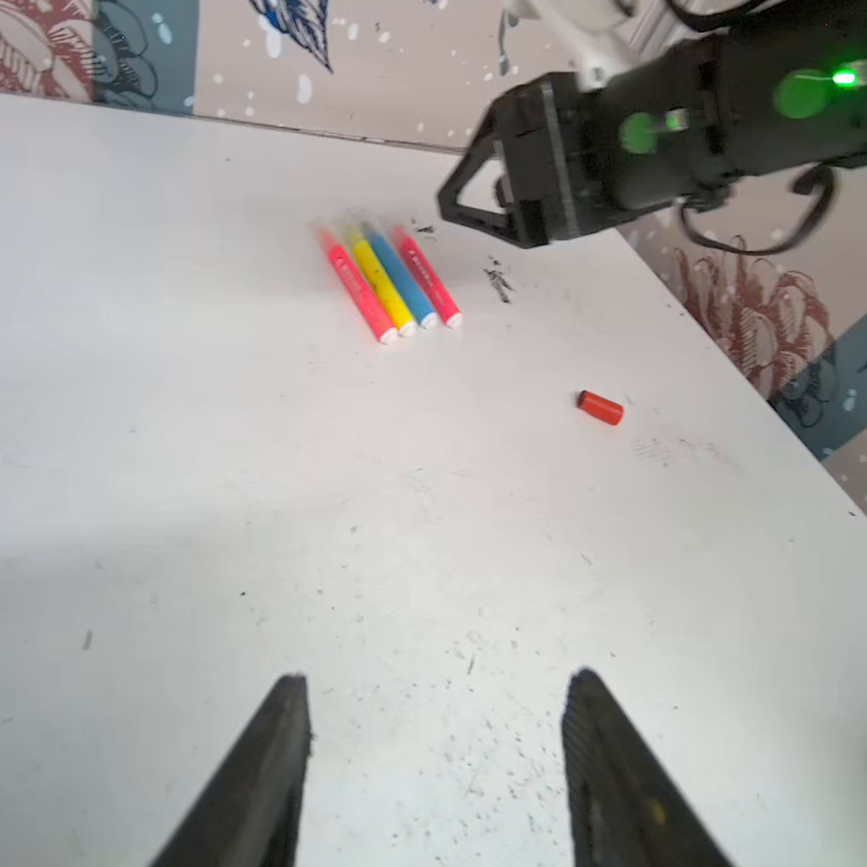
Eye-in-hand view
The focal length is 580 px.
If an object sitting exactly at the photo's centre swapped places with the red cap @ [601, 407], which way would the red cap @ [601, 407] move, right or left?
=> left
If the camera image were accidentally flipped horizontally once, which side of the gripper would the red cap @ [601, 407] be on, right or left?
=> left
